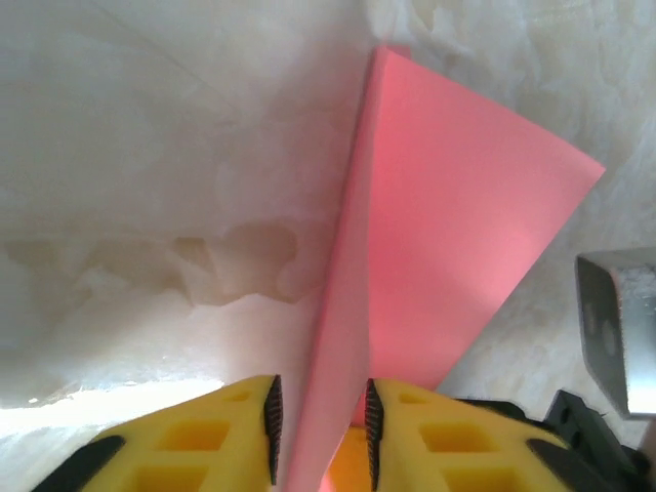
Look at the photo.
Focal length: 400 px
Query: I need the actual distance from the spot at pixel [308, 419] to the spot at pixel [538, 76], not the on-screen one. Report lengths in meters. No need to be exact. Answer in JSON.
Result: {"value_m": 0.19}
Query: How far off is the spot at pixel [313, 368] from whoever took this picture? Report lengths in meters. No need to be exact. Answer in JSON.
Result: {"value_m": 0.15}
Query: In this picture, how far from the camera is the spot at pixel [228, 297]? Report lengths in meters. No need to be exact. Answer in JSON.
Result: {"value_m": 0.12}
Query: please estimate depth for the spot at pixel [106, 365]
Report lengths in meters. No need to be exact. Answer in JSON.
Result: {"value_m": 0.11}
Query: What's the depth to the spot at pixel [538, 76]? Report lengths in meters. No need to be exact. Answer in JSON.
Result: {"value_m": 0.19}
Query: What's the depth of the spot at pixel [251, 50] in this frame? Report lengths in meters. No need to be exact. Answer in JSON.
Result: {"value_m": 0.11}
